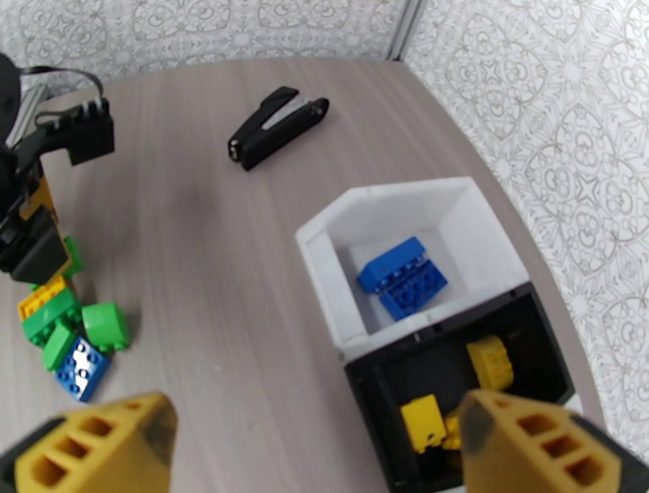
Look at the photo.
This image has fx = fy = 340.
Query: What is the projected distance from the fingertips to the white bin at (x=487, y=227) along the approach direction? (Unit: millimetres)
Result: 218 mm from the fingertips.
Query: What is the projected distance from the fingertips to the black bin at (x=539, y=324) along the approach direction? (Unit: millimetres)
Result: 133 mm from the fingertips.
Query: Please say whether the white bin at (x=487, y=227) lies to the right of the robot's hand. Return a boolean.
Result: true
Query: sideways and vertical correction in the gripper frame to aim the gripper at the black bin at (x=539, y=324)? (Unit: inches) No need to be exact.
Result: To center the black bin at (x=539, y=324) on the tool axis, the gripper moves 8 in right and 4 in down.
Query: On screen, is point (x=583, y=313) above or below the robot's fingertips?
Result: Point (x=583, y=313) appears above the robot's fingertips in the picture.
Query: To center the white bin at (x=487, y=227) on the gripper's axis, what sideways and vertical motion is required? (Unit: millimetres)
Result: To line the gripper up with the white bin at (x=487, y=227) in its own frame, it should move 159 mm right and 34 mm down.
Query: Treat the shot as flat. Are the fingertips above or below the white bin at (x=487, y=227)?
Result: The fingertips appear below the white bin at (x=487, y=227) in the shot.
